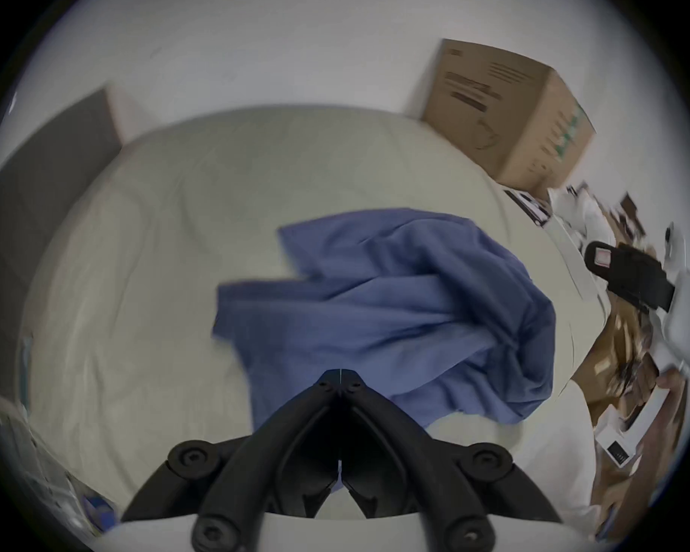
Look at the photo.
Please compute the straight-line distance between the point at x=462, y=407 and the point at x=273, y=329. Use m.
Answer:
Around 0.211 m, point to point.
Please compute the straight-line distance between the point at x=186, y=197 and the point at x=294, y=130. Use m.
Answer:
Around 0.340 m, point to point.
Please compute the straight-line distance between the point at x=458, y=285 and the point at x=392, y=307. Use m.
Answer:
Around 0.091 m, point to point.
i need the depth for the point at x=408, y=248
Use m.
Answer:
It's 0.260 m away.
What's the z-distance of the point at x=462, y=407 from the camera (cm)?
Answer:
Somewhere near 17.5 cm.
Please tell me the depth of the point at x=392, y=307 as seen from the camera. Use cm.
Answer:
Estimated at 22.2 cm.
